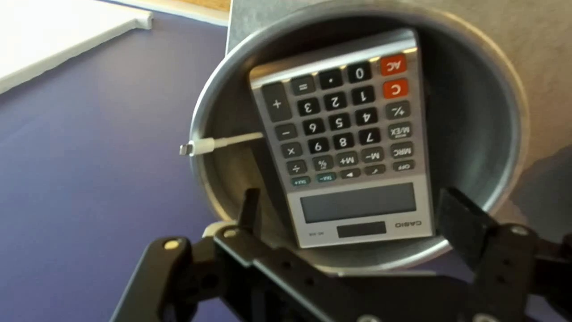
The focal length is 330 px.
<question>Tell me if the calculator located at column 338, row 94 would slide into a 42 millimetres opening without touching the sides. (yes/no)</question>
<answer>No.</answer>
